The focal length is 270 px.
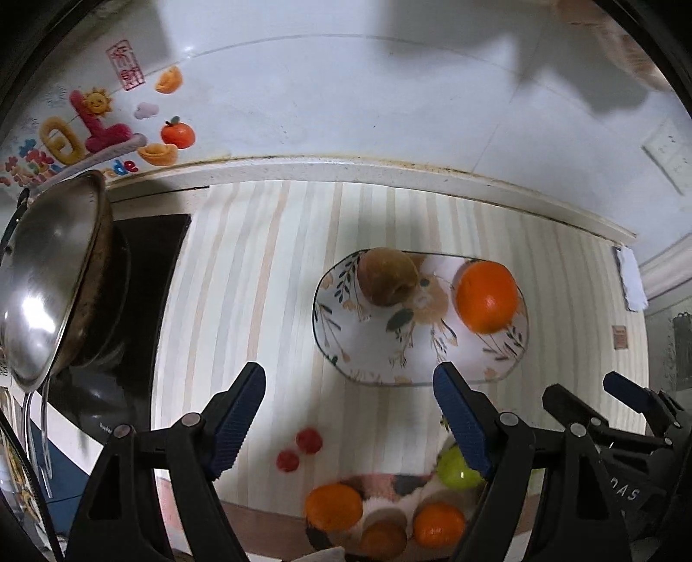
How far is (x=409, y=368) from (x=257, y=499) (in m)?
0.253

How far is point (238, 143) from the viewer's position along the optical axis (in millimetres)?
315

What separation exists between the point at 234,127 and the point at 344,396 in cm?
37.6

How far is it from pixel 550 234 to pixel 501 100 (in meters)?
0.275

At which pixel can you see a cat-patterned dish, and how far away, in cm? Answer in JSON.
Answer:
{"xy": [389, 484], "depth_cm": 25.3}

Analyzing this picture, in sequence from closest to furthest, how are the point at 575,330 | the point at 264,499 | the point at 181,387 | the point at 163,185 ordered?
the point at 264,499, the point at 181,387, the point at 575,330, the point at 163,185

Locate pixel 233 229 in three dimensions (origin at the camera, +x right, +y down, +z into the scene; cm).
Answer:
(-16.6, -9.2, 35.1)

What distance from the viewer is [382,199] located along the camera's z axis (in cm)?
37.4

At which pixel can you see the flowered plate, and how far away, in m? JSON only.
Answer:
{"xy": [342, 354], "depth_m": 0.285}

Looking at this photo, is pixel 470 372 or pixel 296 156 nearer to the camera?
pixel 470 372

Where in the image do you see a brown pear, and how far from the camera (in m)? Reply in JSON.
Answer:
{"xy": [386, 276], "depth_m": 0.264}

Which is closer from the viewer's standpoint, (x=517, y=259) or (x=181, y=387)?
(x=181, y=387)

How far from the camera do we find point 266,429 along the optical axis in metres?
0.271

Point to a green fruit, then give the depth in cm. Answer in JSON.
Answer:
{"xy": [454, 469], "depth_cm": 22.2}

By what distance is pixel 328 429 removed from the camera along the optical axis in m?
0.275

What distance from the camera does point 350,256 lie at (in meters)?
0.311

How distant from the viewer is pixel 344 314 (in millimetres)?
308

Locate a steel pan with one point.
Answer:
(48,276)

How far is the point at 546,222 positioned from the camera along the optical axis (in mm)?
380

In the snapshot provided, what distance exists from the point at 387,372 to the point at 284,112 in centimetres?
33.8

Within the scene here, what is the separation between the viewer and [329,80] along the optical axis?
0.735 ft

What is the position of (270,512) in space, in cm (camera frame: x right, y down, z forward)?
(-9.6, 27.2, 23.5)
